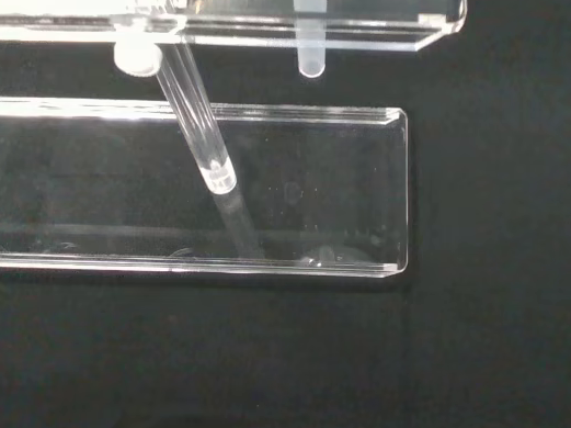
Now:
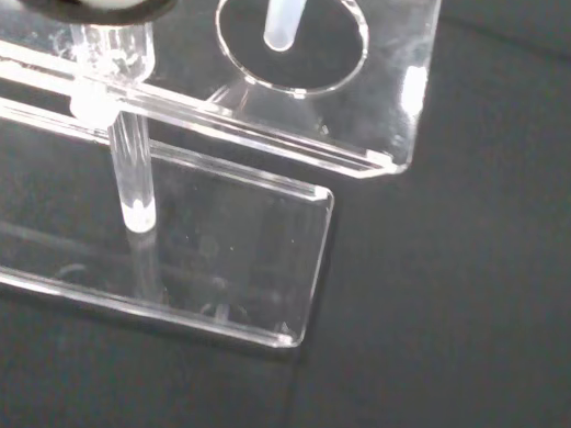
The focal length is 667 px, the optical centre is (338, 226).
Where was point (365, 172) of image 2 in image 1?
[422, 42]
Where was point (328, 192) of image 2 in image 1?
[399, 111]
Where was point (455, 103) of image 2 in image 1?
out of view
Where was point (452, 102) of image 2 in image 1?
out of view
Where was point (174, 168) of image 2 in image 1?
[243, 125]
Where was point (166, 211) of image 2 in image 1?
[244, 168]
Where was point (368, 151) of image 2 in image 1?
[420, 16]
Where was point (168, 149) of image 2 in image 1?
[232, 109]
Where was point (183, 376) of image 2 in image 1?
[299, 323]
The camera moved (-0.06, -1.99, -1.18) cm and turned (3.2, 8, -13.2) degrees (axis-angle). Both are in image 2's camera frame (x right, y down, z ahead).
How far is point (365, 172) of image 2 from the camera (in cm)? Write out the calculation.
Same point in image 1: (422, 42)
Lens distortion: small
Without the rotation = (422, 42) rotated by (-3.2, -8, 13.2) degrees = (363, 96)
Disparity in y = 96 − 172 = -76 px
Pixels from centre = 96 − 226 = -130 px
Depth = (focal length × move down − pixels from centre × move ahead) / disparity = (667 × (-1.99) − (-130) × (-1.18)) / (-76) = (-1327.33 − 153.4) / (-76) = -1480.73 / (-76) = 19.5 cm
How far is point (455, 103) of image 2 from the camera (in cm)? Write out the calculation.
Same point in image 1: out of view, so can't triangulate
Depth ≈ 44.4 cm
